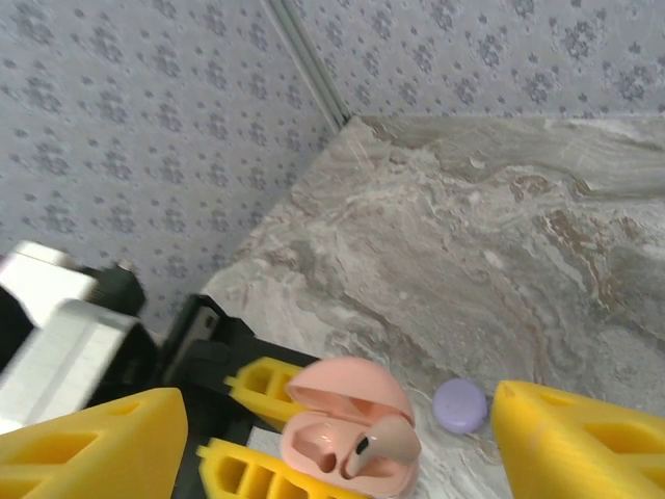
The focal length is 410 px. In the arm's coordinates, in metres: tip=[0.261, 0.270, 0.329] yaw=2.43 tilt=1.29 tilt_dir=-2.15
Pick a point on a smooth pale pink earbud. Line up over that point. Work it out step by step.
Smooth pale pink earbud: pixel (391, 439)
Going straight down, the gripper lands at: (412, 470)
Offset right in the image ~ -0.003 m
Offset up in the image ~ 0.007 m
Image right, in the arm's axes = (cos(yaw), sin(yaw)) = (cos(2.43), sin(2.43)) = (-0.757, 0.653)
Image up, in the arm's axes = (-sin(yaw), cos(yaw)) = (-0.653, -0.757)
Move = offset right * image right + offset up * image up = -0.003 * (-0.757, 0.653) + 0.007 * (-0.653, -0.757) = (-0.002, -0.007) m
New position = tip + move = (0.261, 0.270) + (-0.002, -0.007) = (0.259, 0.263) m
Distance to move = sqrt((-0.002)**2 + (-0.007)**2) = 0.007 m
Already lined up (within 0.02 m)? 0.007 < 0.02, so yes
